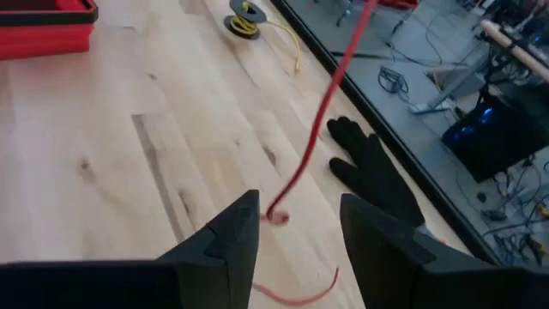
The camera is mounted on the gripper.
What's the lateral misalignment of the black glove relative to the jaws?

0.117 m right.

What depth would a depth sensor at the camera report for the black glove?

0.366 m.

